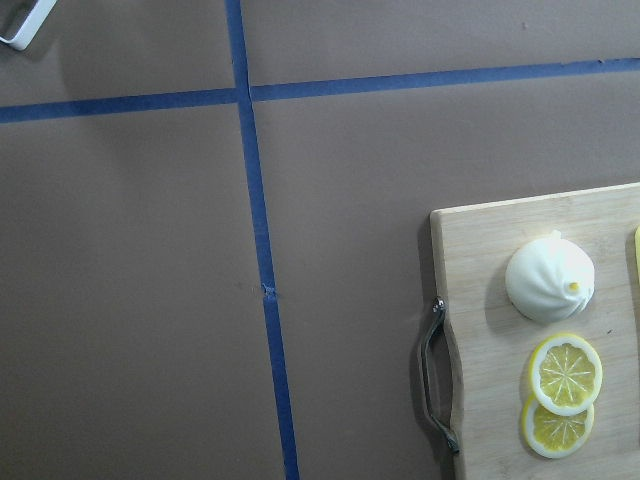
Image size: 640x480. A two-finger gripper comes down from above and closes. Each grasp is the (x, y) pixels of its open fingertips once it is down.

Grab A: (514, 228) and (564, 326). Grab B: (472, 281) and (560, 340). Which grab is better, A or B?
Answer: A

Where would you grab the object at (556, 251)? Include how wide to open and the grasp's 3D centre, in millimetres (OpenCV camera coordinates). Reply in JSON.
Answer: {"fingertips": [[529, 333], [555, 222]], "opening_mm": 80, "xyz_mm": [155, 25, 325]}

